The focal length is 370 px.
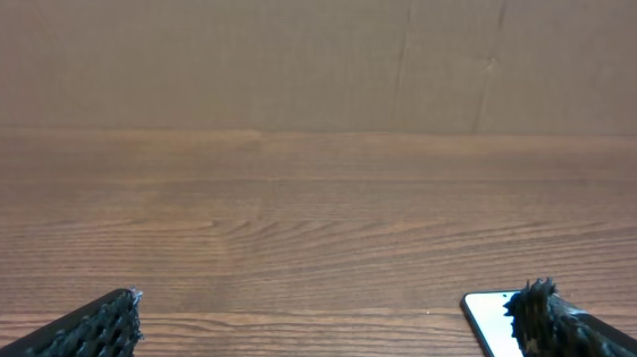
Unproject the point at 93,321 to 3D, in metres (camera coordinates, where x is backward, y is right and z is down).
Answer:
(-0.079, -0.049, 0.031)

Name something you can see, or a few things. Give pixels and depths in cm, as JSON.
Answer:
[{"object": "brown cardboard wall", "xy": [316, 43], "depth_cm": 55.9}]

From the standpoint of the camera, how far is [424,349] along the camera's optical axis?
0.272 m

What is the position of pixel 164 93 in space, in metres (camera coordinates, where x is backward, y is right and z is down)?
(-0.583, -0.245, -0.135)

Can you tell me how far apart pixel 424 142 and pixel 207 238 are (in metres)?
0.379

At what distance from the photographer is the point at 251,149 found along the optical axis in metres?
0.555

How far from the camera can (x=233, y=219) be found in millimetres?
404

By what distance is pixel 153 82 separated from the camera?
0.575 meters

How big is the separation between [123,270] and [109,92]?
14.36 inches

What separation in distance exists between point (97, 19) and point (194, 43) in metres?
0.140

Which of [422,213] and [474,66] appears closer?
[422,213]

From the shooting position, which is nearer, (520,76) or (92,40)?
(92,40)

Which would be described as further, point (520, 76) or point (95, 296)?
point (520, 76)

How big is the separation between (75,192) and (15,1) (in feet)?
1.013

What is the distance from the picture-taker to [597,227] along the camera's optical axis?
41.1cm

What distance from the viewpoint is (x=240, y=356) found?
0.263 metres

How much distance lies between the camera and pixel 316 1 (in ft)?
1.740

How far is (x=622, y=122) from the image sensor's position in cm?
64.5
